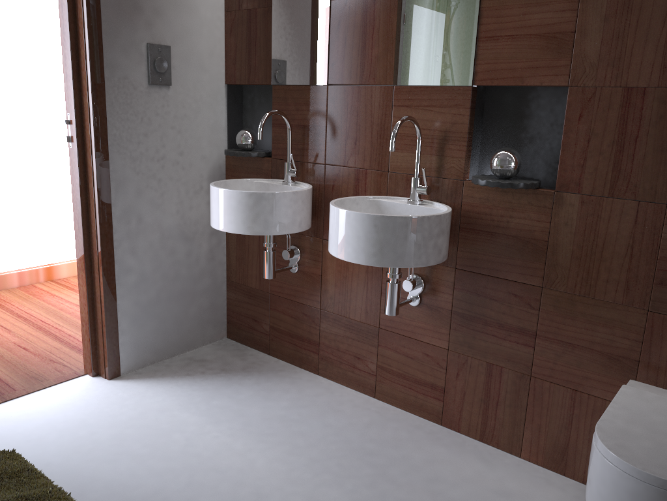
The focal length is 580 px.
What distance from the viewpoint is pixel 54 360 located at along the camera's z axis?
105 inches

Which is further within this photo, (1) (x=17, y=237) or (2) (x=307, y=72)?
(1) (x=17, y=237)

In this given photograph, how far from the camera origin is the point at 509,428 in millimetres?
2061

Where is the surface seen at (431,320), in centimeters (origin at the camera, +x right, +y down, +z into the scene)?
(37, 27, 219)

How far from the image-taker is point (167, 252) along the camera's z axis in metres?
2.63

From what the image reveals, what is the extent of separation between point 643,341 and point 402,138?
1048 millimetres

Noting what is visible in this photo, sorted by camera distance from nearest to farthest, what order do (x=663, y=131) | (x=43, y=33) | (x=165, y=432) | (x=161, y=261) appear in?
(x=663, y=131) < (x=165, y=432) < (x=161, y=261) < (x=43, y=33)

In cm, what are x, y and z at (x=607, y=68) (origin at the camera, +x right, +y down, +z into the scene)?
(79, -53, 167)

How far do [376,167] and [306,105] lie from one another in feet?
1.42

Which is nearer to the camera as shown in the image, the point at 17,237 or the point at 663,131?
the point at 663,131

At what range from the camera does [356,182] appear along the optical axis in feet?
7.59

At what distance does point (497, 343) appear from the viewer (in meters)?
2.03

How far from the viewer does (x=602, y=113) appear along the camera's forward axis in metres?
1.70

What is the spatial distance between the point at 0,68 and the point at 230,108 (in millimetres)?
1640

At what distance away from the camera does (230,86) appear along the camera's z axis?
2.73 meters

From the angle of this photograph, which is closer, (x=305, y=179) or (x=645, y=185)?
(x=645, y=185)

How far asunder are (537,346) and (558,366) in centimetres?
9

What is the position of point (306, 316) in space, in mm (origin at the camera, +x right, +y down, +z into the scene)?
(-122, 296, 2613)

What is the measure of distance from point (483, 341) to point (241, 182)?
121cm

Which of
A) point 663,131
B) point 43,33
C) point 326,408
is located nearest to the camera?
point 663,131

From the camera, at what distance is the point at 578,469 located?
1922 mm

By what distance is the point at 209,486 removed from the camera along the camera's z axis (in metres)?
1.84

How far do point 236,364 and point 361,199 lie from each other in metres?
1.07
